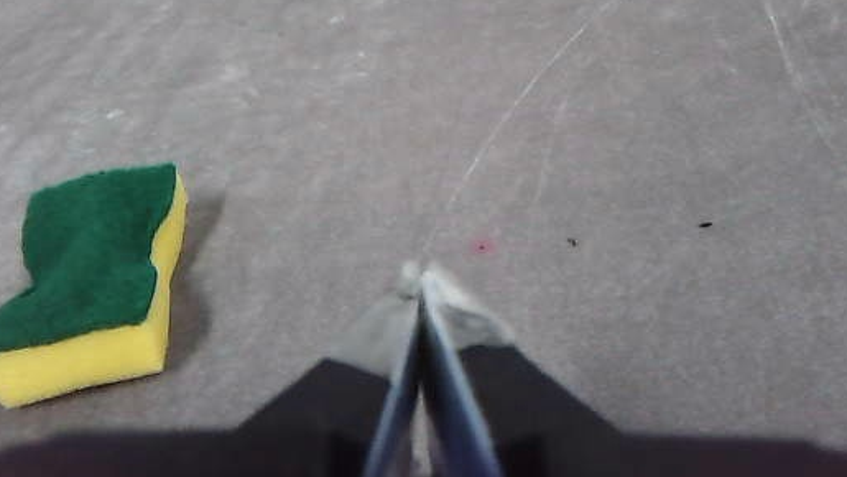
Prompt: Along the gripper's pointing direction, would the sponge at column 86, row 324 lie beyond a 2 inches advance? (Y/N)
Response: Y.

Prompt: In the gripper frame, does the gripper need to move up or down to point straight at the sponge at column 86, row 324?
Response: Down.

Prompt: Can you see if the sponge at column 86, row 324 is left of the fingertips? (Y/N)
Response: Y.

